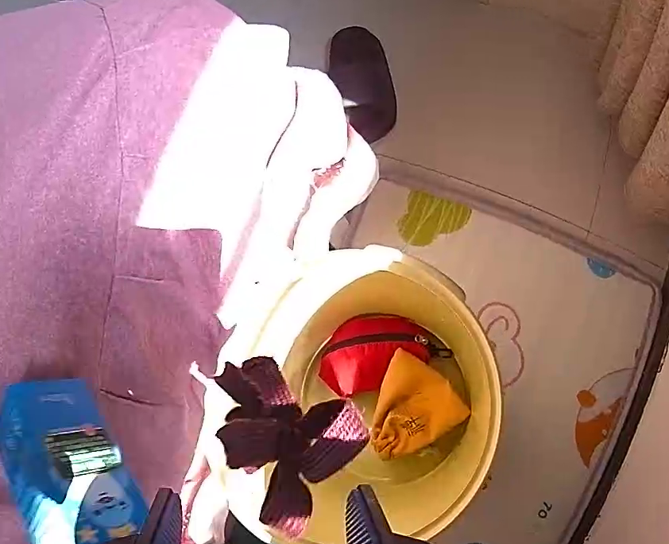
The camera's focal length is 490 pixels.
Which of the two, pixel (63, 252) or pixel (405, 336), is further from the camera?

Farther: pixel (405, 336)

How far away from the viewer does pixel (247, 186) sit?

About 12.8 inches from the camera.

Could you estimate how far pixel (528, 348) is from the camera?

Roughly 25.0 inches.

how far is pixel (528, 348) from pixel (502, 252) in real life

Close to 5.5 inches.

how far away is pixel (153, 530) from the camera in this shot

Roughly 3.6 inches from the viewpoint.

